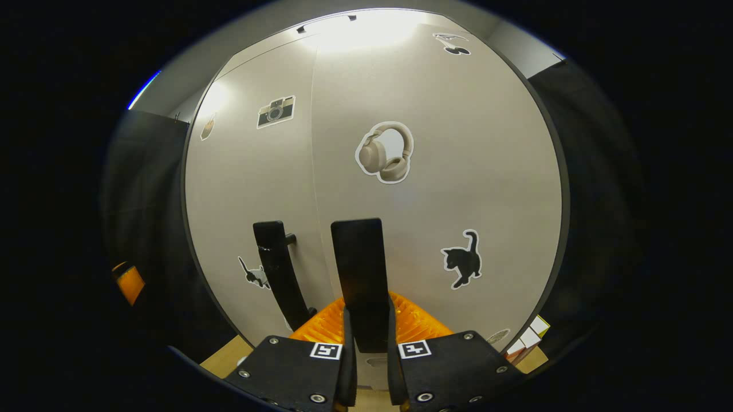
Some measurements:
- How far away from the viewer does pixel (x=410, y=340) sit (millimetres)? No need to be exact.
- 75 mm
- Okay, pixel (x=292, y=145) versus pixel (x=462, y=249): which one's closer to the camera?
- Pixel (x=462, y=249)
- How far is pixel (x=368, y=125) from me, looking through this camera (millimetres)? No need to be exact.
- 145 mm
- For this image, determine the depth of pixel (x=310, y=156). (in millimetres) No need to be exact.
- 161 mm
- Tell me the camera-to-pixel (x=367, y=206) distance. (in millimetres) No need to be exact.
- 152 mm
